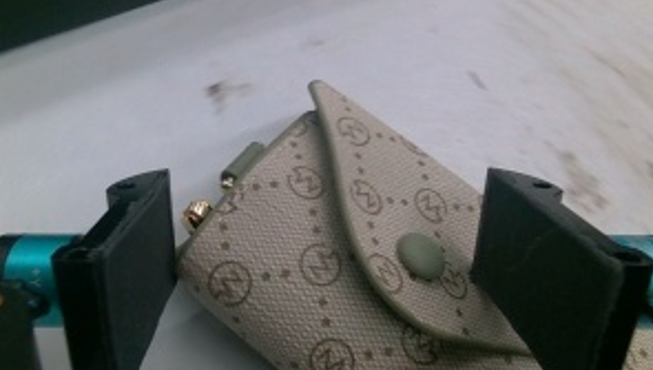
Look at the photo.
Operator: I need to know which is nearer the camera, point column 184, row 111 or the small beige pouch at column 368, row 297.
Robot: The small beige pouch at column 368, row 297 is closer.
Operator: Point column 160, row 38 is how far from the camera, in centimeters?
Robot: Maybe 14.6 centimeters.
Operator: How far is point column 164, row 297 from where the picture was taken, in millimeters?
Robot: 87 millimeters, roughly.
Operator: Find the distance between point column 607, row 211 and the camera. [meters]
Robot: I'd estimate 0.152 meters.
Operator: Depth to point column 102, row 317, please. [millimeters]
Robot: Roughly 62 millimeters.
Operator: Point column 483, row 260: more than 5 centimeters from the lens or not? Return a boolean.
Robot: true
